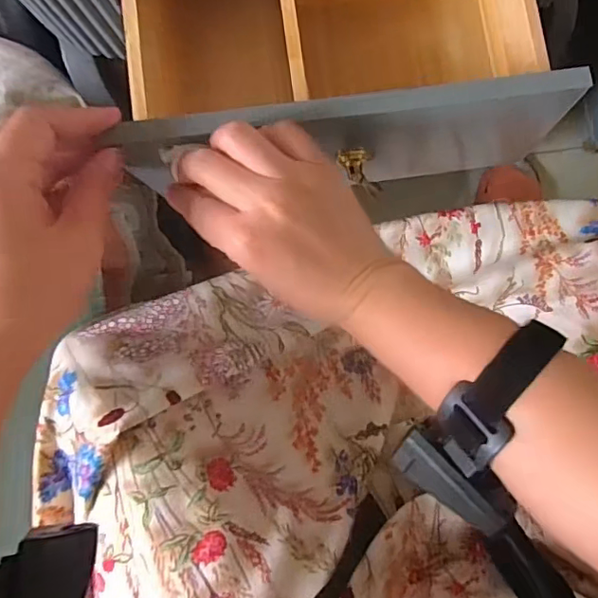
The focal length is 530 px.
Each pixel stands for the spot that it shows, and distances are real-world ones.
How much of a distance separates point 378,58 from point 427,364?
26.8cm

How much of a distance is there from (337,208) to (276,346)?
0.691 feet

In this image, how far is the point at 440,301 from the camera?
26.9cm

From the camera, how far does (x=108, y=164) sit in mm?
300

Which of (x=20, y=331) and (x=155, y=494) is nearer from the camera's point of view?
(x=20, y=331)

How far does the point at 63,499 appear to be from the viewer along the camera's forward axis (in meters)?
0.45

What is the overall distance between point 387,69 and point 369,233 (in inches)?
7.37

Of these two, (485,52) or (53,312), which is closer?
(53,312)

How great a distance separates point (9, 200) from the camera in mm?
253

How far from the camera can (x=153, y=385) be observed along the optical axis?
43.8 centimetres

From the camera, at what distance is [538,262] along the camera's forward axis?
0.45 meters

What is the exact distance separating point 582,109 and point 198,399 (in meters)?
0.76

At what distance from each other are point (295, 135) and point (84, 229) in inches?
4.43

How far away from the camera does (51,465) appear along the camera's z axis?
0.46 metres

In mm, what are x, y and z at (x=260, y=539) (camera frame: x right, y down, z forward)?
(-21, 174, 414)

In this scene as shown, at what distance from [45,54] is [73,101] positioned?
1.73 inches

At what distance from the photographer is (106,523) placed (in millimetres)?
428

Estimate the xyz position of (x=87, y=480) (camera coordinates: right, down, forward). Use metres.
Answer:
(-0.144, 0.127, 0.423)

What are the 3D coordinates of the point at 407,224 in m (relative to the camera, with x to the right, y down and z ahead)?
(0.110, -0.075, 0.493)

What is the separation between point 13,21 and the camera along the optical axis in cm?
47.9
